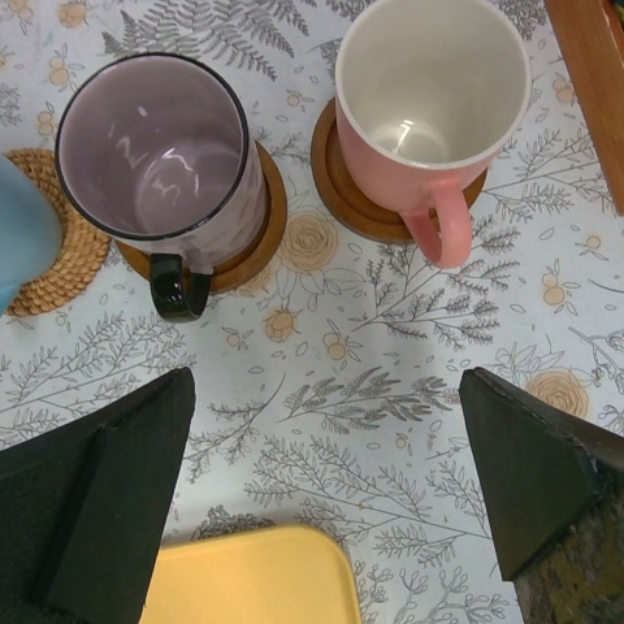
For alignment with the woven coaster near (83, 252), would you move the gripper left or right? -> left
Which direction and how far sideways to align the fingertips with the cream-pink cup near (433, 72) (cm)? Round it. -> 5 to the right
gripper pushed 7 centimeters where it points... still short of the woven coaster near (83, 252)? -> yes
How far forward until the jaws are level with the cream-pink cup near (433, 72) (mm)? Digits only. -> 186
